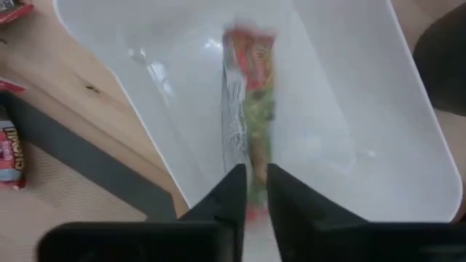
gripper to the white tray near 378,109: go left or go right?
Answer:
Right.
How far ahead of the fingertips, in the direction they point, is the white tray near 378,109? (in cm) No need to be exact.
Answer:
5 centimetres.
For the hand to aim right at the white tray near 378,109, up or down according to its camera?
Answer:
Up.
